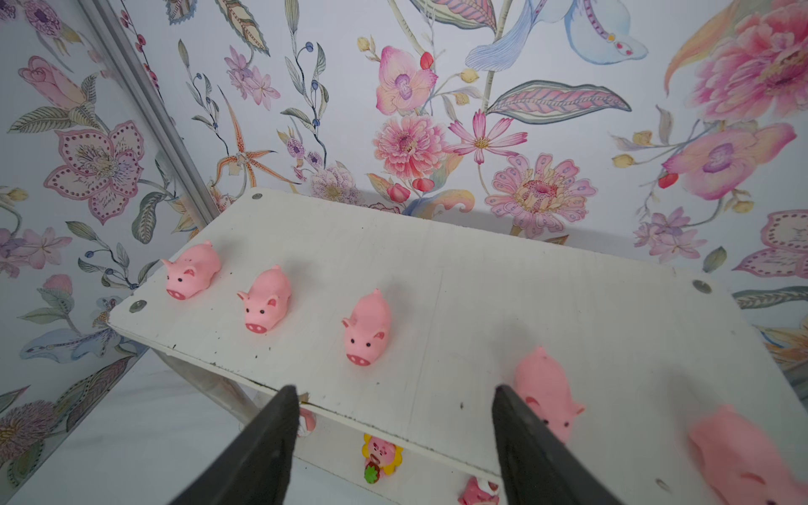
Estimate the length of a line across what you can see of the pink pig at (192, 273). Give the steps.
Real size ≈ 3.5 cm
Opposite edges: (183, 252), (200, 291)
Size in the image = sqrt((200 - 183)^2 + (291 - 252)^2) = 43 px
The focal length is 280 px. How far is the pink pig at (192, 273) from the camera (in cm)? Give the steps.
Depth = focal length * real size / size in the image = 280 * 3.5 / 43 = 22.8 cm
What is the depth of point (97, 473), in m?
0.446
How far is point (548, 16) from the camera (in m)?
0.309
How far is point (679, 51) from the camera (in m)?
0.297
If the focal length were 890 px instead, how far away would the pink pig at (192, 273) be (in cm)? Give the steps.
Depth = focal length * real size / size in the image = 890 * 3.5 / 43 = 72.4 cm
